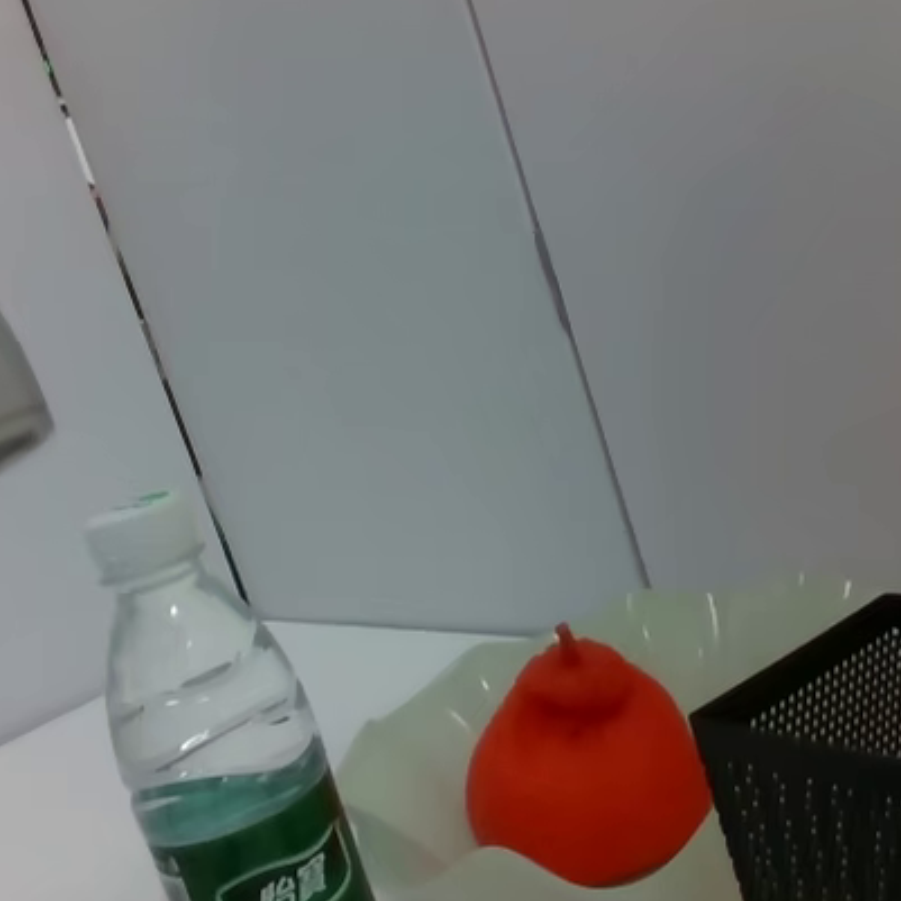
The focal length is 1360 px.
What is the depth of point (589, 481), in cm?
67.5
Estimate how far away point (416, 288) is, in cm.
72.0
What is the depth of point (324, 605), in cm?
90.7
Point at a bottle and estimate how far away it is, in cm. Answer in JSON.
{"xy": [232, 789], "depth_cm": 39.7}
